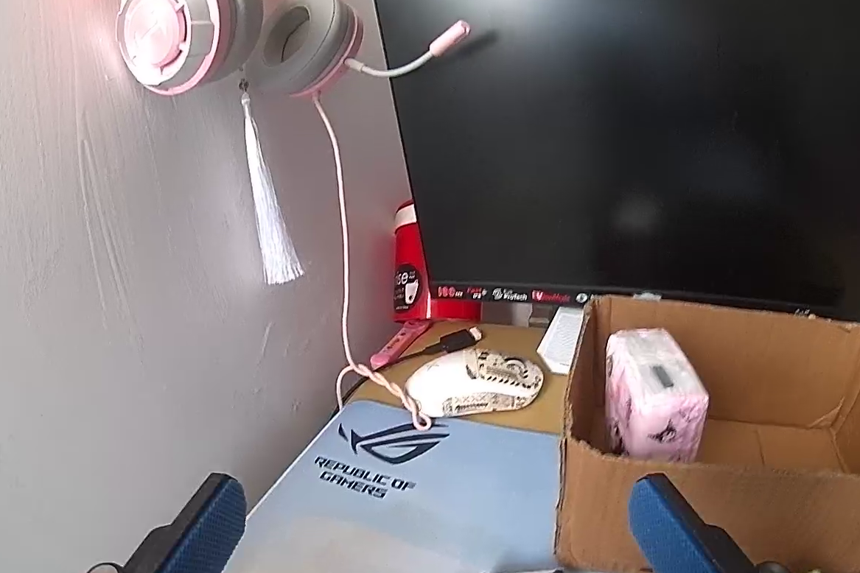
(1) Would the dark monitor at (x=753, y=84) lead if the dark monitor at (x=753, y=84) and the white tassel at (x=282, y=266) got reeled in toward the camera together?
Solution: Yes.
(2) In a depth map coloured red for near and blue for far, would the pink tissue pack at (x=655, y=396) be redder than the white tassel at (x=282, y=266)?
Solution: Yes.
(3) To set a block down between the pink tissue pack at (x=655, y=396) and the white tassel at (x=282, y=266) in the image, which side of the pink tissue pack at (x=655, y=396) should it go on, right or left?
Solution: Left.
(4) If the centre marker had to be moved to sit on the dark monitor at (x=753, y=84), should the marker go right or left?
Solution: Right.
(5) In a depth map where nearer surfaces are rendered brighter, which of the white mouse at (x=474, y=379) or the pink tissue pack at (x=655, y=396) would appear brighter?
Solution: The pink tissue pack.
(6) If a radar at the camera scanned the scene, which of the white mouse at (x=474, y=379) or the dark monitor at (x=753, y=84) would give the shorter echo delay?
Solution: The dark monitor.
